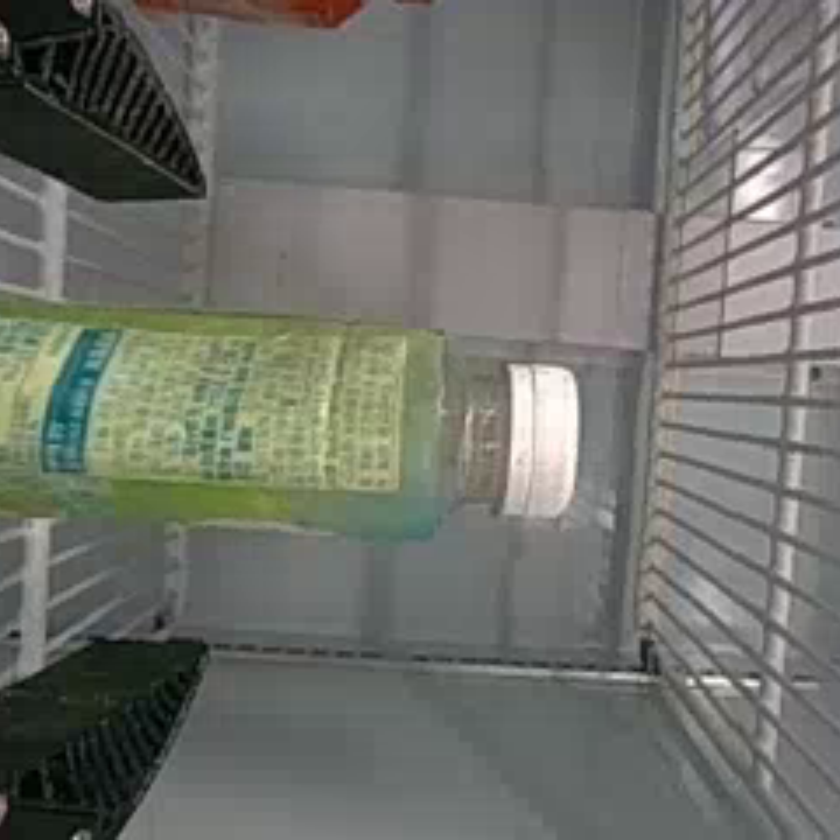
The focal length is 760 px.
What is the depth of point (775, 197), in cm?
31.0
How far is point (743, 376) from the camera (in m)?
0.473
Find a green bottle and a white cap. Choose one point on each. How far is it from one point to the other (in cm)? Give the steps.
Green bottle: at (47, 411), depth ~ 16.8 cm
White cap: at (540, 386), depth ~ 19.0 cm
Offset in the image plane ~ 11.2 cm
Depth offset = 19.0 - 16.8 = 2.2 cm
Distance = sqrt(offset in the image plane**2 + depth offset**2) = sqrt(11.2**2 + 2.2**2) = 11.4 cm
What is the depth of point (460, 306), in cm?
45.4
